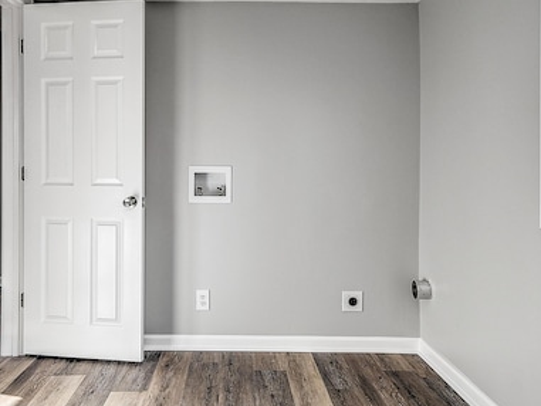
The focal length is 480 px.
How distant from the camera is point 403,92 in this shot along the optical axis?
310cm

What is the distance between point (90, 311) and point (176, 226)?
2.38 ft

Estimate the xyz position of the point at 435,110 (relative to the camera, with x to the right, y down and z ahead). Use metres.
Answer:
(0.97, -0.55, 2.89)

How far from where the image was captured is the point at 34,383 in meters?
2.56

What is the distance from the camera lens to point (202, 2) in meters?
2.98

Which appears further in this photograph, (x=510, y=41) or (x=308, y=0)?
(x=308, y=0)

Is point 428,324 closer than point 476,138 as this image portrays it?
No

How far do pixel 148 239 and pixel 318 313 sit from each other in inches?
46.9

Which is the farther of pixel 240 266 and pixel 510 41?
pixel 240 266

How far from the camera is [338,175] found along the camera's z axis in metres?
3.11

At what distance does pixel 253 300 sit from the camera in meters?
3.12

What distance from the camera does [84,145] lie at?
280cm

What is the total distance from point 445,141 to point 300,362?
1.55m

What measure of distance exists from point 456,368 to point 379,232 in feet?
2.89

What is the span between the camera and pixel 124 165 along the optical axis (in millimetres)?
2791

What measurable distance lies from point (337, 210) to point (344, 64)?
0.94m

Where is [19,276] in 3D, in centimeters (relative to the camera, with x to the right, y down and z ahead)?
(-153, 45, 286)

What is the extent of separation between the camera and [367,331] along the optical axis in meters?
3.17

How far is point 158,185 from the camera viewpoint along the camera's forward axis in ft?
10.0

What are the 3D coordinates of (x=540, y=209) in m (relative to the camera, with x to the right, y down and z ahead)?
(1.04, 0.02, 1.95)

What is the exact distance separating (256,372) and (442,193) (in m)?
1.48
